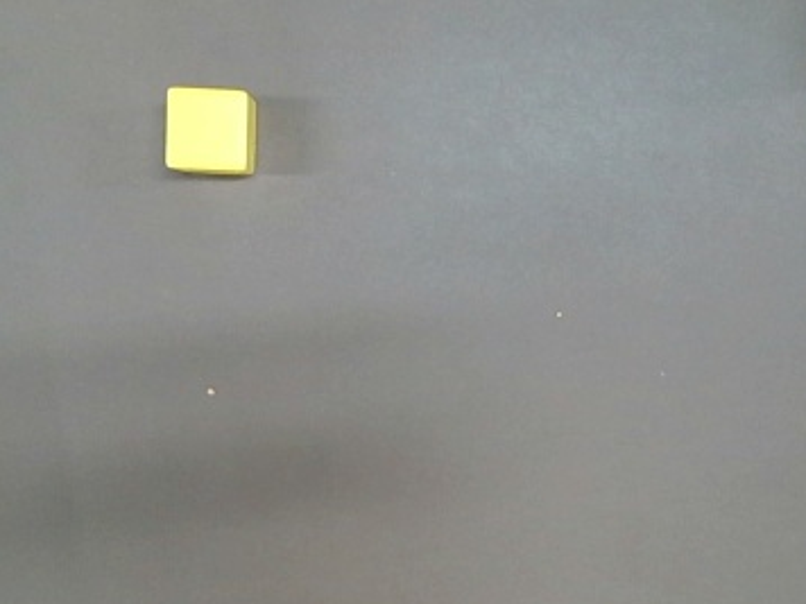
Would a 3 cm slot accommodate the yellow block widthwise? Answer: Nope
